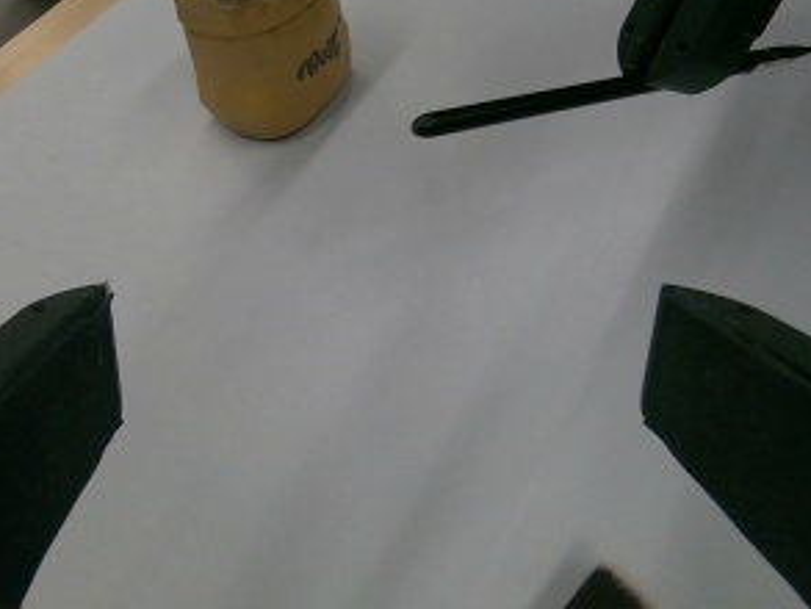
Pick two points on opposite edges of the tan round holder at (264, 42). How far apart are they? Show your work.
Actual span: about 7.7 cm
Opposite edges: (189, 52), (344, 21)
Span in pixels = sqrt((344 - 189)^2 + (52 - 21)^2) = 158 px
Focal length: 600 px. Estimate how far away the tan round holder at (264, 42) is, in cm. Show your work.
Distance = focal length * actual span / span in pixels = 600 * 7.7 / 158 = 29.2 cm
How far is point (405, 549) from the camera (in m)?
0.19
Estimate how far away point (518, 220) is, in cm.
25.3
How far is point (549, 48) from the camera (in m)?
0.31
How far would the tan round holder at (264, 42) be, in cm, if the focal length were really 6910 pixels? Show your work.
Distance = focal length * actual span / span in pixels = 6910 * 7.7 / 158 = 336.8 cm
